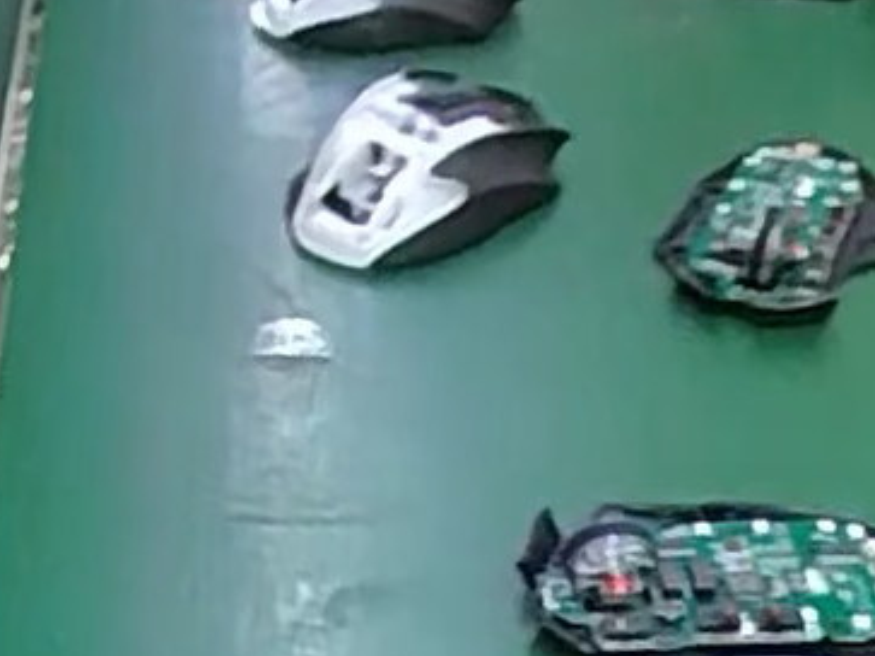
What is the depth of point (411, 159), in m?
0.572
